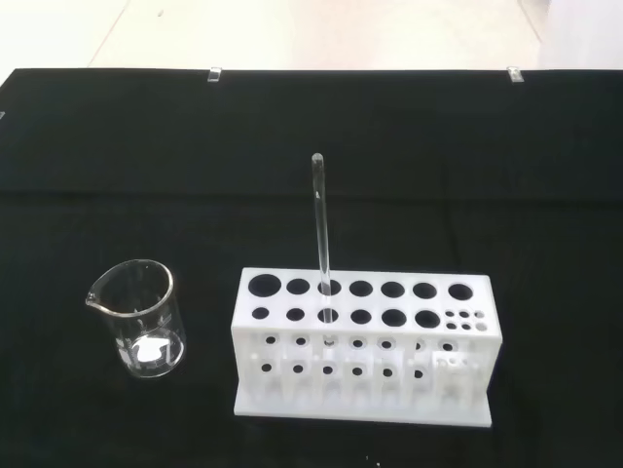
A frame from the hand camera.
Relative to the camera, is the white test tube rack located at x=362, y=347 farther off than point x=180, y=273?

no

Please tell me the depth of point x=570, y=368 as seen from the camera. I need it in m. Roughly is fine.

approx. 0.58 m

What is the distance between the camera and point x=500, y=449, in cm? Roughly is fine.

approx. 52 cm

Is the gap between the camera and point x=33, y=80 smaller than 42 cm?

no

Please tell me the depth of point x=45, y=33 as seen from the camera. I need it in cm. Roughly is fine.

approx. 264 cm

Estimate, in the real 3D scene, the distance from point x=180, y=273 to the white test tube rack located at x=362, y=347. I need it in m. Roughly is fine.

approx. 0.25 m

